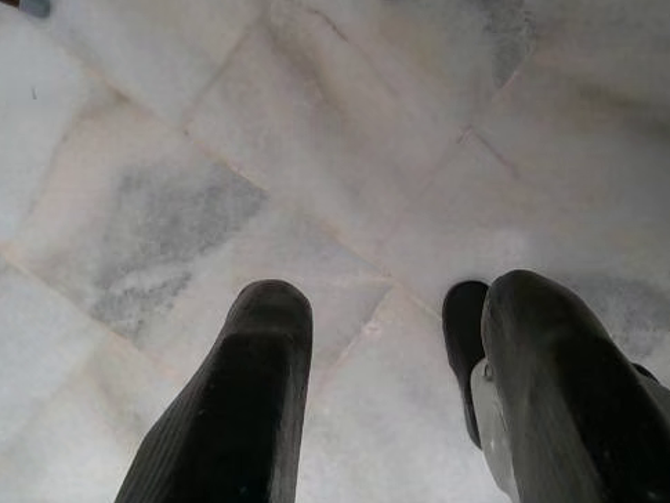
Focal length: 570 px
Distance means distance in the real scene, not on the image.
straight-line distance point 122,285 to point 422,156 ... 0.385 m
point 122,285 depth value ... 0.685 m
depth to point 239,317 ... 0.086 m
point 239,317 → point 568,86 length ... 0.625 m
